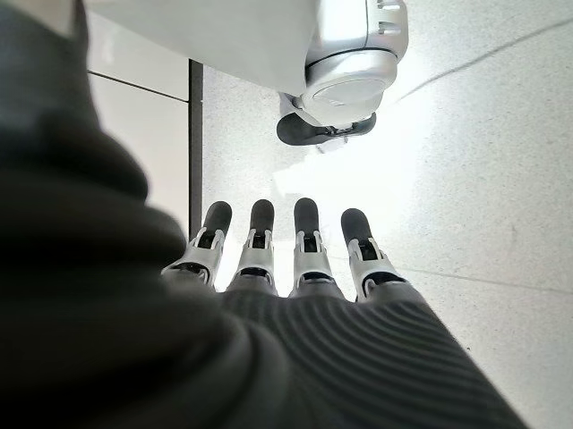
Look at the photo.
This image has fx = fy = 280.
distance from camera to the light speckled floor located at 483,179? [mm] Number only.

491

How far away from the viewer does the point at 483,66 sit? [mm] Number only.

466

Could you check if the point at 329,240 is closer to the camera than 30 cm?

no

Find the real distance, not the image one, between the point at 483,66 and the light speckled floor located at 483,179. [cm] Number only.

18.3

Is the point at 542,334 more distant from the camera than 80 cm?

no

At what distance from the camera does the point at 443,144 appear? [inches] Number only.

19.7

